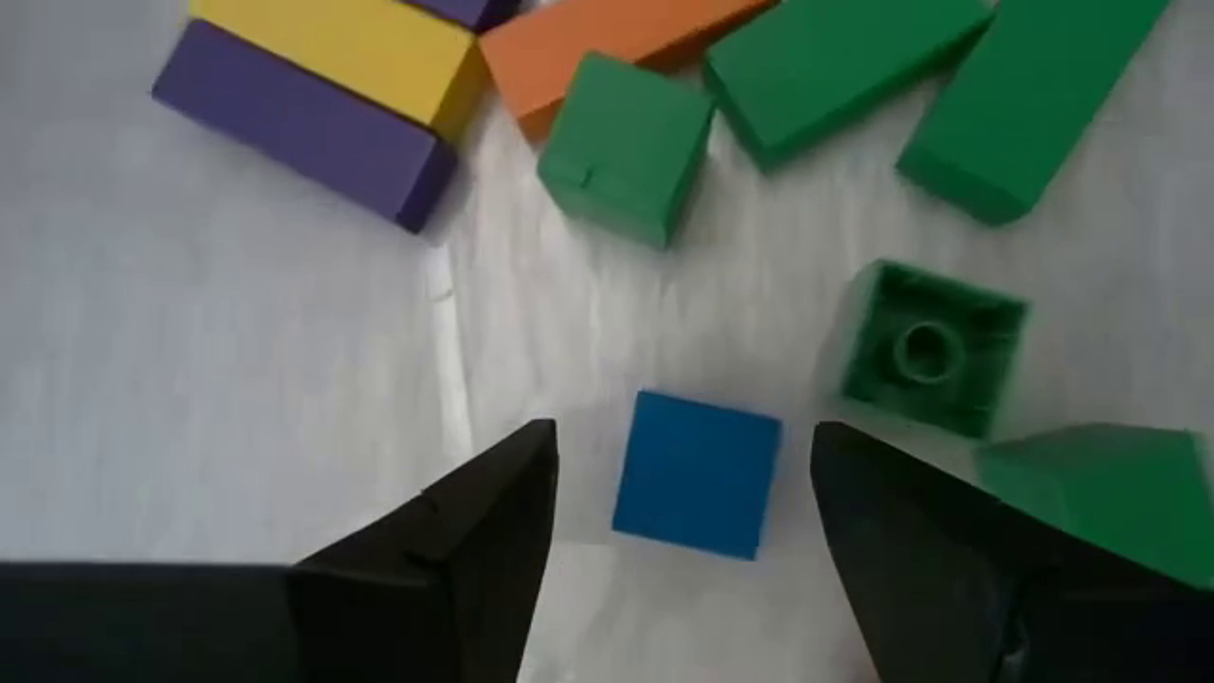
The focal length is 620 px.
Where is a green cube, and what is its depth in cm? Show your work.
Position in the image: (938, 338)
Opposite edges: (912, 417), (953, 281)
Apparent span = sqrt((953 - 912)^2 + (417 - 281)^2) = 142 px
Real span: about 3.0 cm
Distance = focal length * real span / apparent span = 620 * 3.0 / 142 = 13.1 cm
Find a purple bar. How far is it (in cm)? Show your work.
Position in the image: (238, 88)
Opposite edges: (173, 54), (441, 191)
Apparent span = sqrt((441 - 173)^2 + (191 - 54)^2) = 301 px
Real span: about 7.9 cm
Distance = focal length * real span / apparent span = 620 * 7.9 / 301 = 16.3 cm
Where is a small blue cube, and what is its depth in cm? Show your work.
Position in the image: (702, 446)
Opposite edges: (626, 461), (769, 489)
Apparent span = sqrt((769 - 626)^2 + (489 - 461)^2) = 146 px
Real span: about 2.9 cm
Distance = focal length * real span / apparent span = 620 * 2.9 / 146 = 12.3 cm
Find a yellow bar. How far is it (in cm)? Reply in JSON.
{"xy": [368, 44], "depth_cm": 15.2}
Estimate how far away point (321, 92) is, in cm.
15.3
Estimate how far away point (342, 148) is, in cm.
15.2
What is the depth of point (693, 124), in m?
0.128
